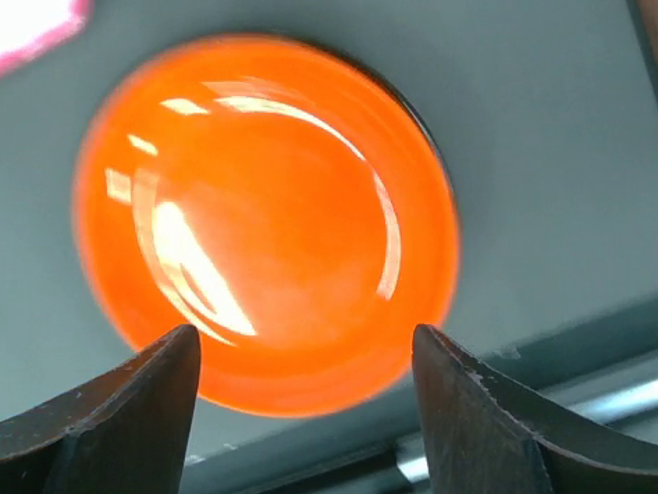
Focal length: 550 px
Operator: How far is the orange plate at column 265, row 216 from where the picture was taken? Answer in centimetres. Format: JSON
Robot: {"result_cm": 22.7}
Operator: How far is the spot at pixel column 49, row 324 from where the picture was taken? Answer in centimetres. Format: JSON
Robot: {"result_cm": 27.4}
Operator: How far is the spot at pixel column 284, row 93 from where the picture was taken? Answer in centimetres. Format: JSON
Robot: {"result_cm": 20.2}
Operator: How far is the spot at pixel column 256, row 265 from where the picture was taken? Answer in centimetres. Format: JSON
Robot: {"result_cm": 23.4}
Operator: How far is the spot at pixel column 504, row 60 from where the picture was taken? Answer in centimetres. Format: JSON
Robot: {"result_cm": 20.8}
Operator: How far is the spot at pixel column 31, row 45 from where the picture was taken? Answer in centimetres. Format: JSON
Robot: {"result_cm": 20.2}
